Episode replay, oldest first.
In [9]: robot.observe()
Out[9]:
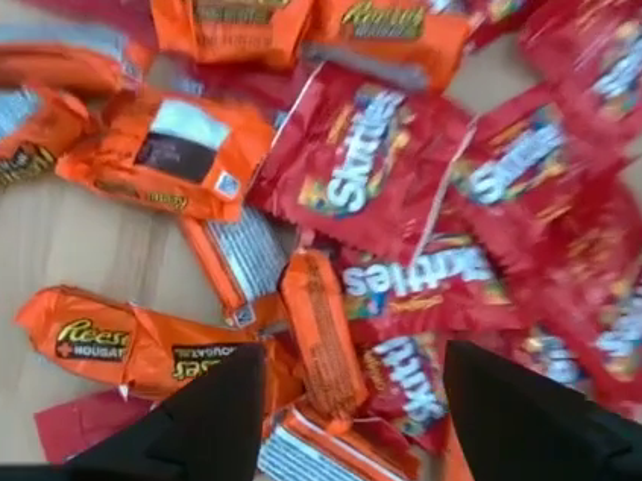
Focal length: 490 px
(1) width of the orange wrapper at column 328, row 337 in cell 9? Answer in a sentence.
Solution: The orange wrapper at column 328, row 337 in cell 9 has a width of 1.9 centimetres.
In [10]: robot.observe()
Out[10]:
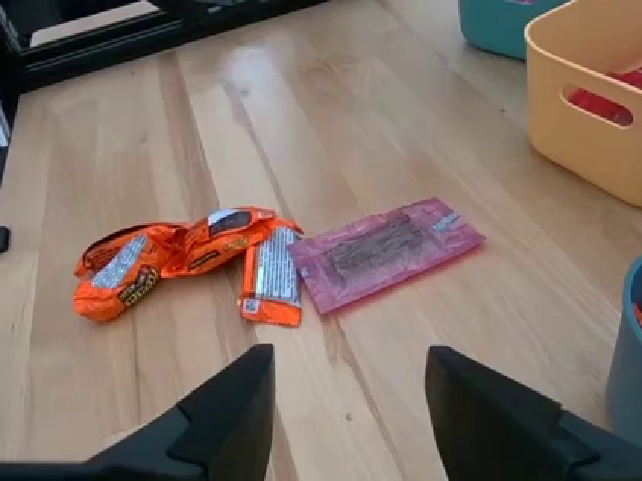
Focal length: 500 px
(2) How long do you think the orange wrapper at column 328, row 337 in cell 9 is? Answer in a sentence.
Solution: At full length, the orange wrapper at column 328, row 337 in cell 9 measures close to 6.6 centimetres.
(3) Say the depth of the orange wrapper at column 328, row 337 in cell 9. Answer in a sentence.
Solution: The orange wrapper at column 328, row 337 in cell 9 appears at a camera distance of 18.0 centimetres.
